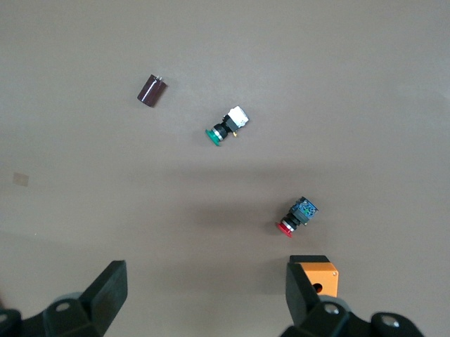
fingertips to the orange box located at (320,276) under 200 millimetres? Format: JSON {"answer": false}
